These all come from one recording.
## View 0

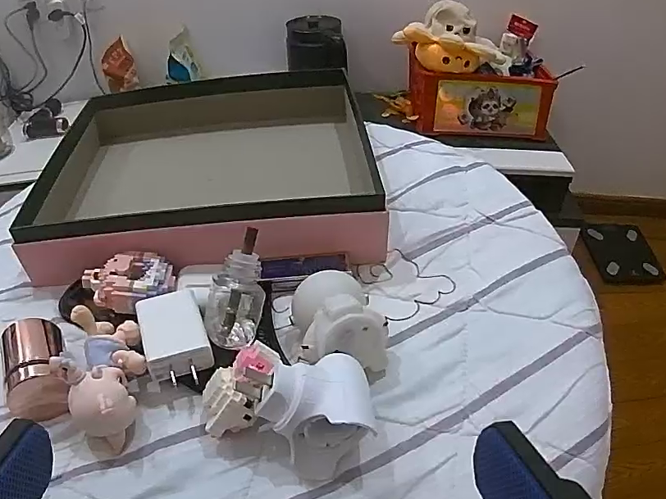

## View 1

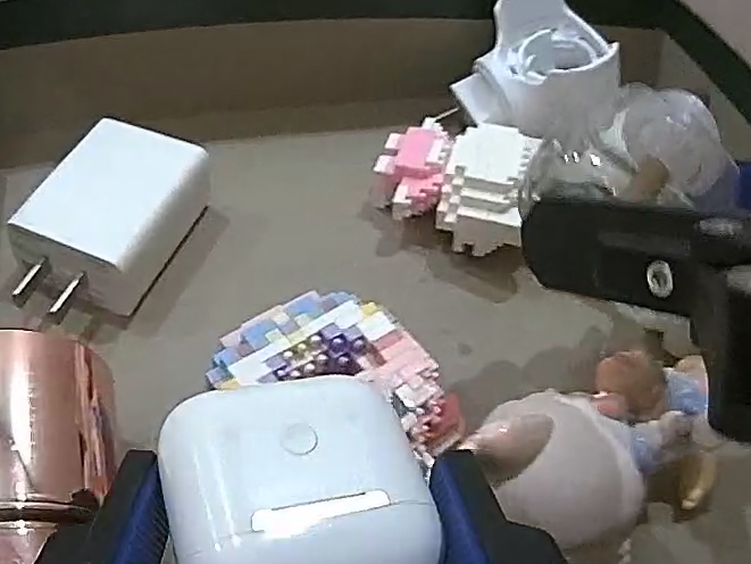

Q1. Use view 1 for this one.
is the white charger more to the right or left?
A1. left

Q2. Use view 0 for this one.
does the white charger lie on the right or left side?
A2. left

